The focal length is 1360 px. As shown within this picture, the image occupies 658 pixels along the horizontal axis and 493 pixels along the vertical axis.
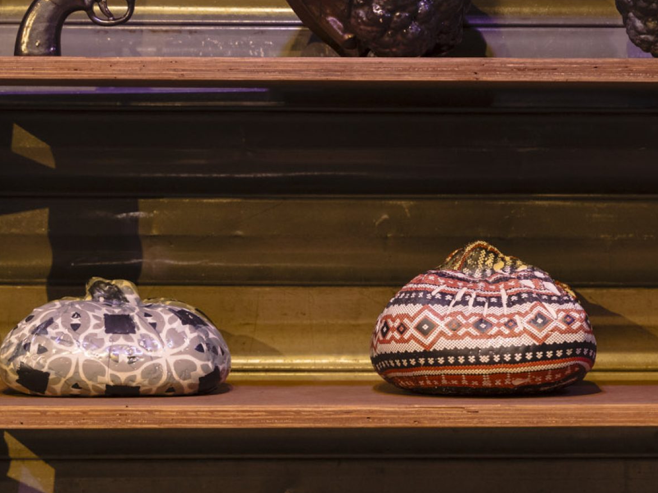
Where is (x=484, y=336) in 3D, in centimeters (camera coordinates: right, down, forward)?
(21, 12, 181)

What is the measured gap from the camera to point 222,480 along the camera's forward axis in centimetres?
221

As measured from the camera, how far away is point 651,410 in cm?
176

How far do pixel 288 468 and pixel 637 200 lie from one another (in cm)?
70

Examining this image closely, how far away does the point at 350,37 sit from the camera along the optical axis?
1.92 meters

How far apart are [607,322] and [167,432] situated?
2.37 feet

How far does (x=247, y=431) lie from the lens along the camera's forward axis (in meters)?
2.20

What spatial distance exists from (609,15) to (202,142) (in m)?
0.68

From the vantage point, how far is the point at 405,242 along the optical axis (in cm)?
218

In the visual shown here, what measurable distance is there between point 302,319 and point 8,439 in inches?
19.6

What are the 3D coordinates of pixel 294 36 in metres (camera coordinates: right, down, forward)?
(-0.05, -0.33, 2.19)

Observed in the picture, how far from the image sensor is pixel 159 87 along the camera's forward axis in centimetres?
209

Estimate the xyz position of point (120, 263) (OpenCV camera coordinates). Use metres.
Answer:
(-0.33, 0.03, 2.22)

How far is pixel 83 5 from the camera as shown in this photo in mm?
2030

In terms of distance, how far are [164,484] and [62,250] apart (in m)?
0.41

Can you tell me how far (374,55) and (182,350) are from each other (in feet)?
1.61

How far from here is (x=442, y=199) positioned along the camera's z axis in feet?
7.13

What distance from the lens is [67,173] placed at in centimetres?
222
